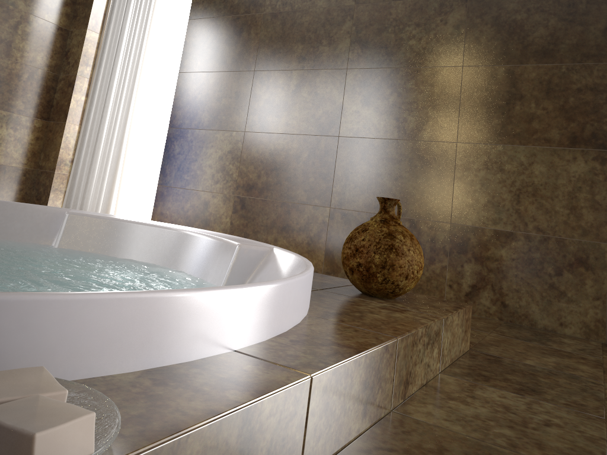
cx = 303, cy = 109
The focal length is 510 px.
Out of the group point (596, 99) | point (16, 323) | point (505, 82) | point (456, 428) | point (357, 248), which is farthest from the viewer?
point (505, 82)

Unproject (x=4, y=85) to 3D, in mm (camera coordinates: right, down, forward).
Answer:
(-2038, -169, 3492)

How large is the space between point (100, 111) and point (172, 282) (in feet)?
7.45

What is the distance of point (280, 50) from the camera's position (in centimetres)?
290

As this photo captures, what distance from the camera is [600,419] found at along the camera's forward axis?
102 centimetres

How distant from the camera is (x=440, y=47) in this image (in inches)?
96.0

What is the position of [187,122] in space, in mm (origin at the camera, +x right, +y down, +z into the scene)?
(-708, 77, 3113)

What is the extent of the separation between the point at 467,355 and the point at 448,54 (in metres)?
1.39

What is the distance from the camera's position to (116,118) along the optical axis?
336 centimetres

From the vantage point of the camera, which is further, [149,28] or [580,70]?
[149,28]

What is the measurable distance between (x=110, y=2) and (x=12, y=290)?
10.6 feet

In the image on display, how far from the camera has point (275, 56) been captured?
290 centimetres

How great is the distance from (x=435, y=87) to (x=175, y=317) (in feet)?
6.47

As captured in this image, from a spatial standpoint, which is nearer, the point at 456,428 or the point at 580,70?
the point at 456,428

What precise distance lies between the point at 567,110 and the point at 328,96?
1112 mm

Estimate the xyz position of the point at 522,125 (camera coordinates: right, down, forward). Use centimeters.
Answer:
(93, 7, 218)

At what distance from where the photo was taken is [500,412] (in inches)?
38.7

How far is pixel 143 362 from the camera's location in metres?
0.59

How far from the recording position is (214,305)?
681 millimetres

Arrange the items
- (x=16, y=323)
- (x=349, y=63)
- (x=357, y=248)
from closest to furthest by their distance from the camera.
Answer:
(x=16, y=323), (x=357, y=248), (x=349, y=63)

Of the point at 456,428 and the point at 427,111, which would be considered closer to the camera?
the point at 456,428

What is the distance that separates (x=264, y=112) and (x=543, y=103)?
1.41 meters

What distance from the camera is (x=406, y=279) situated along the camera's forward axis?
1.34m
